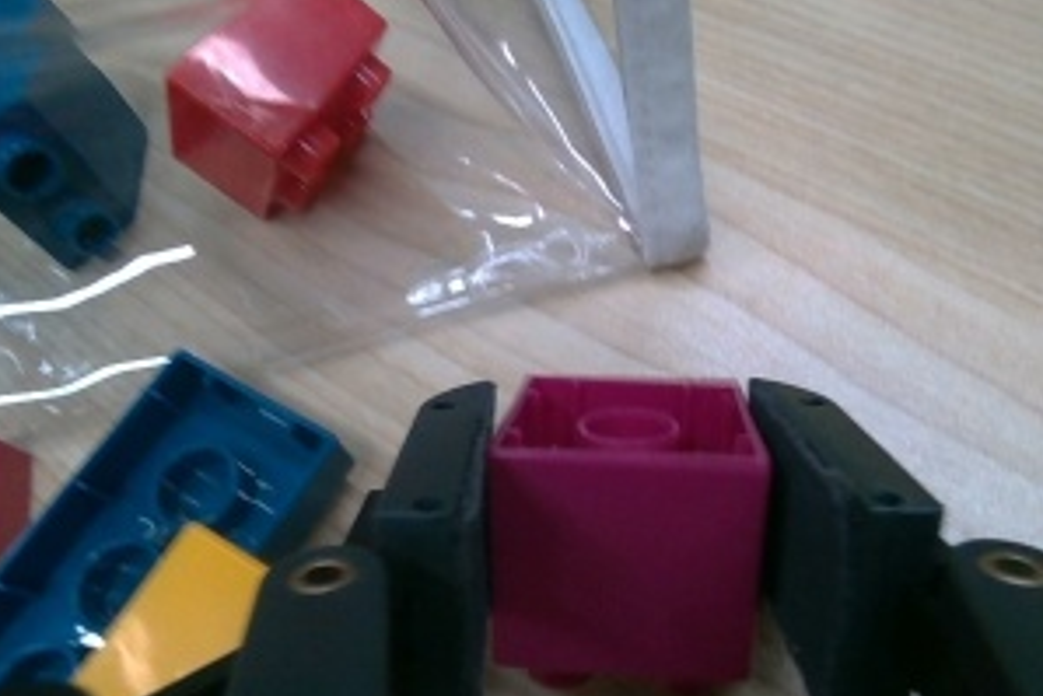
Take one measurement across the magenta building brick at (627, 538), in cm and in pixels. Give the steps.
True size ≈ 3.3 cm
Endpoints: (623, 678), (633, 377)
Size in the image = sqrt((633 - 623)^2 + (678 - 377)^2) = 301 px
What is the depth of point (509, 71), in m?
0.152
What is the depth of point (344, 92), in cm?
12.0
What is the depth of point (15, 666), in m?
0.100
